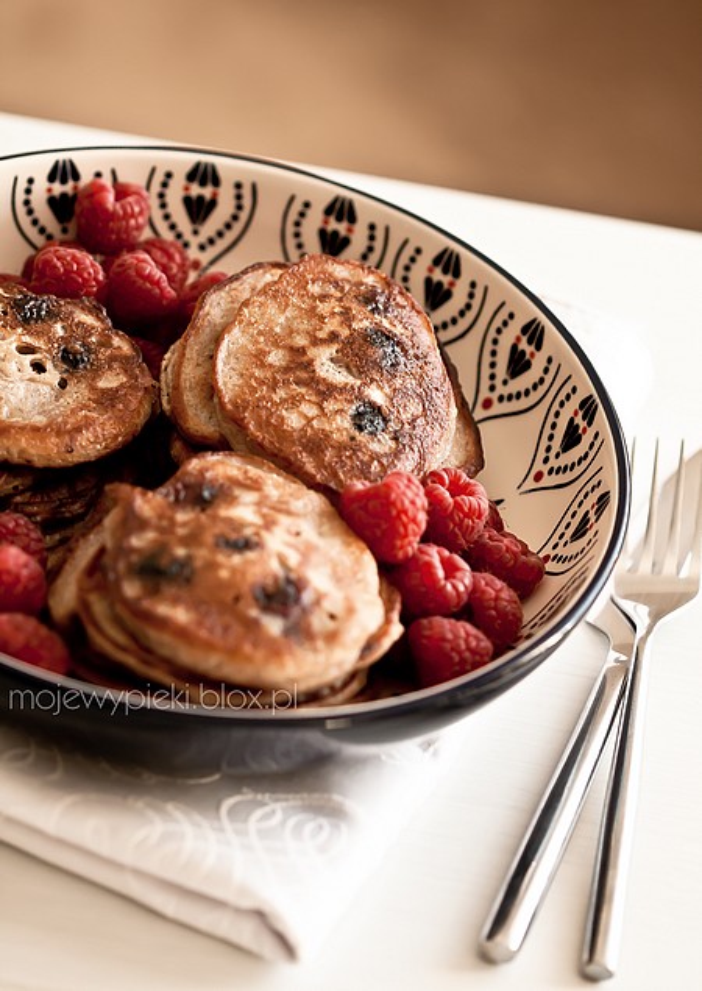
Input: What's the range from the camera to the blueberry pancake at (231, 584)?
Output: ~46.4 cm
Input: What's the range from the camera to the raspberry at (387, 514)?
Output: ~50.1 cm
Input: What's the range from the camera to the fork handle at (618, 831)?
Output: ~49.6 cm
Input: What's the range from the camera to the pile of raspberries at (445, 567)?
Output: ~51.4 cm
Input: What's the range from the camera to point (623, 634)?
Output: ~56.5 cm
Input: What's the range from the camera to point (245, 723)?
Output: ~44.7 cm
